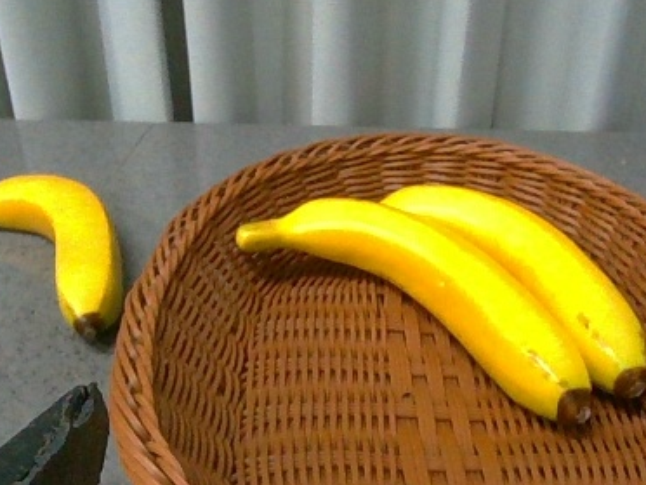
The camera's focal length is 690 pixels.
Operator: If the yellow banana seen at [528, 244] were pushed directly toward the centre of the photo, which way would it move in the image, right or left?
(a) right (b) left
Robot: (b) left
Operator: Which side of the yellow banana would you tap to send it away from the middle of the picture, right or left?
(a) right (b) left
Robot: (b) left
